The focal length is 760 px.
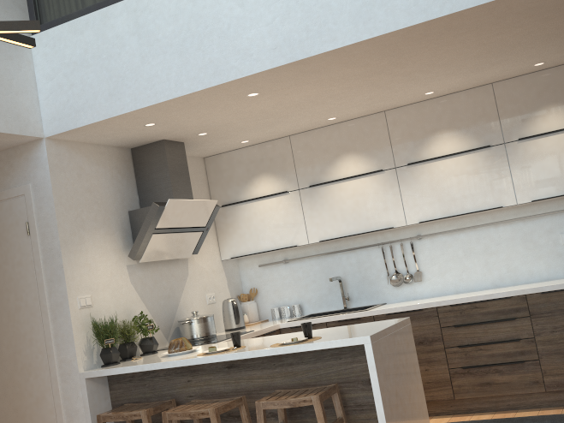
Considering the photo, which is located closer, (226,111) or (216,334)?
(226,111)

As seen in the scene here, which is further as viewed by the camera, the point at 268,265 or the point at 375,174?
the point at 268,265

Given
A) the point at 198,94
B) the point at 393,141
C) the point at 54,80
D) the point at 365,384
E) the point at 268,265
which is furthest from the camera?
the point at 268,265

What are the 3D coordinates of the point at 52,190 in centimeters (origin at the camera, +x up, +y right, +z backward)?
(14, -151, -495)

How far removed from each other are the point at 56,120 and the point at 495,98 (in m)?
3.24

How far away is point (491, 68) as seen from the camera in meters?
5.30

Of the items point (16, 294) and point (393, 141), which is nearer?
point (16, 294)

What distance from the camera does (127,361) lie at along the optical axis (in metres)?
5.06

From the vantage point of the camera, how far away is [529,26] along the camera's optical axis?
14.4 feet

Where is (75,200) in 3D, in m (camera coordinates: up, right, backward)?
(0.07, -1.41, -5.14)

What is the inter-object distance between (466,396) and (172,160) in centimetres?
280

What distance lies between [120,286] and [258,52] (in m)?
2.08

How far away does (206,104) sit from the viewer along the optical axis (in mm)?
4849

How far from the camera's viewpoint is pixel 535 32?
4538 millimetres

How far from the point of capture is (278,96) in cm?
499

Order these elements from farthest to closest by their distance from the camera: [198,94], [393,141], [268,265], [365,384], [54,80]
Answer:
[268,265], [393,141], [54,80], [198,94], [365,384]

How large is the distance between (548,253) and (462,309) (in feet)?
2.91

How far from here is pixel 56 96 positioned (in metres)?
4.93

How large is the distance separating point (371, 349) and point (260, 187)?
2.83 metres

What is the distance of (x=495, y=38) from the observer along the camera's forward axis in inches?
178

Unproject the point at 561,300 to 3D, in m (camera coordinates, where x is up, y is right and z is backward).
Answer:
(-0.62, 1.94, -5.37)

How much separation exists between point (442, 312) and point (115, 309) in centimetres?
240

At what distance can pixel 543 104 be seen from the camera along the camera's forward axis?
18.6ft
